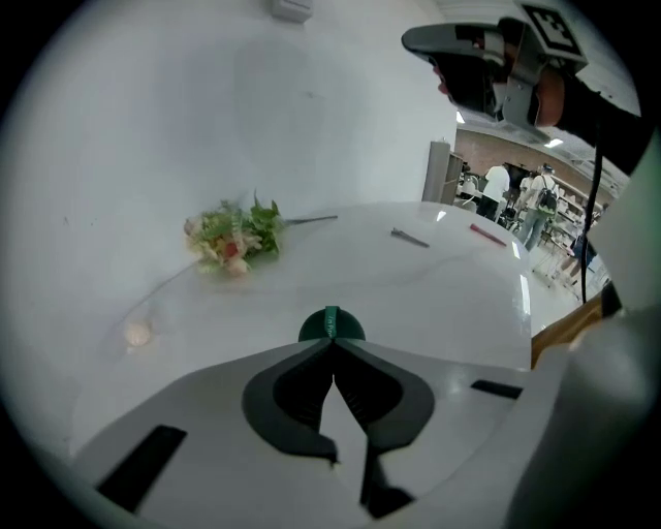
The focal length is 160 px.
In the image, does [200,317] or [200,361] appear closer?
[200,361]

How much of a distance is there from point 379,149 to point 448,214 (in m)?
0.347

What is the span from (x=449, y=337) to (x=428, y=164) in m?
1.155

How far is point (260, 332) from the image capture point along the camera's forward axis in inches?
6.46

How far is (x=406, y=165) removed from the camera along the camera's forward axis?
0.674 metres

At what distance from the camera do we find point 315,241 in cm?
31.9

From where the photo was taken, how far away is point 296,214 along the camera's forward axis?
401 millimetres

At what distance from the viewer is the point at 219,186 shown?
247mm

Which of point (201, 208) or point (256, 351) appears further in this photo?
point (201, 208)

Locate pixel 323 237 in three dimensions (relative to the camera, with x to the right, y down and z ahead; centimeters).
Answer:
(-1.5, -5.9, 33.0)

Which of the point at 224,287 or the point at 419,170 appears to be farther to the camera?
the point at 419,170

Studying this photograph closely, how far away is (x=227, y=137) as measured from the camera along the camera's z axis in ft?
0.698

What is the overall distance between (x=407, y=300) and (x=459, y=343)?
0.083 m

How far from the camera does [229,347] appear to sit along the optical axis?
14.6 cm

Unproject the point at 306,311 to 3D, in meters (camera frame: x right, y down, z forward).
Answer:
(-0.030, 0.058, 0.186)

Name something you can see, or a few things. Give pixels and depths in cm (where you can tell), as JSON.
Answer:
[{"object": "thin red stick", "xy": [486, 235]}, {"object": "thin dark stick", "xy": [409, 237], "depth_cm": 31.5}]

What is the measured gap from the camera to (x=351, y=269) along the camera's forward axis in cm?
24.6

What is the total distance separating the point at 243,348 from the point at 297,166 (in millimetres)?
384
